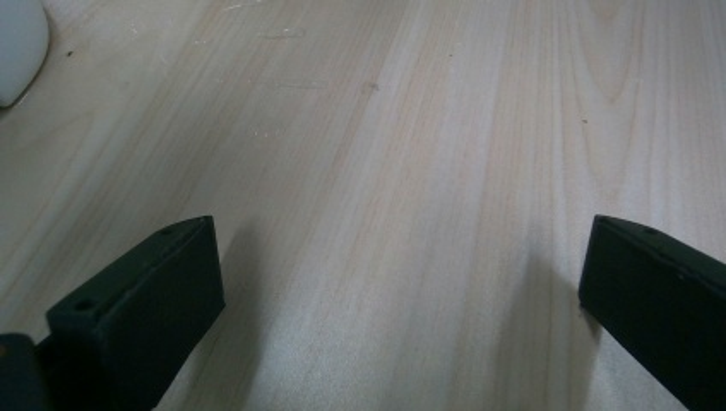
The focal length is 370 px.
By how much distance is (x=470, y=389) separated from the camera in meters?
0.087

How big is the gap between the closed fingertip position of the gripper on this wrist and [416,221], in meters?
0.010

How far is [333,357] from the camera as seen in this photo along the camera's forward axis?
0.090 metres

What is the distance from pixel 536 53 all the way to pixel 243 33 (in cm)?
11.1

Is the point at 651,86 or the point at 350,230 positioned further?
the point at 651,86

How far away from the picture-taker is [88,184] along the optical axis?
11.1cm

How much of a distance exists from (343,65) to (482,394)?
0.366 ft

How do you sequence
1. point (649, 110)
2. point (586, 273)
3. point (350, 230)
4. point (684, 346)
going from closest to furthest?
point (684, 346) < point (586, 273) < point (350, 230) < point (649, 110)

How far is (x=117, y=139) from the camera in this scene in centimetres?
11.8

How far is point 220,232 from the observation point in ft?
0.341

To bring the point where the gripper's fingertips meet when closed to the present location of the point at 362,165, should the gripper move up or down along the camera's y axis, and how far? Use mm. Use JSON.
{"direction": "up", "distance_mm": 20}

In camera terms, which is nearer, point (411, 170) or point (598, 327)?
point (598, 327)

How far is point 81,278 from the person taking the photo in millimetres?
98

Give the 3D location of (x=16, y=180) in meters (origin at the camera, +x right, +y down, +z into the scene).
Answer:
(-0.105, -0.008, 0.111)

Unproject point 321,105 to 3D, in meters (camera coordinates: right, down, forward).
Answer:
(-0.014, -0.034, 0.126)

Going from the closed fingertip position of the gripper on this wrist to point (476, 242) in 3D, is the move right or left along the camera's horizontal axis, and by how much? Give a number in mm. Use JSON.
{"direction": "right", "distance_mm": 22}

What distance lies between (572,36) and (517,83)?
1.40 inches

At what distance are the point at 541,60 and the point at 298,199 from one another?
0.103 meters

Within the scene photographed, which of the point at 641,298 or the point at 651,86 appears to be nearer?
the point at 641,298

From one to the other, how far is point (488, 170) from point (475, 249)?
27 millimetres

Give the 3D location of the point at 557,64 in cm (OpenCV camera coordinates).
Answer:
(7.1, -5.2, 13.5)

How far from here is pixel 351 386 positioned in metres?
0.087

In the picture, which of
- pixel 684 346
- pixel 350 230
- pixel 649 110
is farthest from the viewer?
pixel 649 110

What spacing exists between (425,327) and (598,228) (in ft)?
0.149

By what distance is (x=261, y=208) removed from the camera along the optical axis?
108 mm

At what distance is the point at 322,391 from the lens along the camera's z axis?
86 mm

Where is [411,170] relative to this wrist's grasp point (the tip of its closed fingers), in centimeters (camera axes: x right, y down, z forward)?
(0.5, -1.8, 0.0)
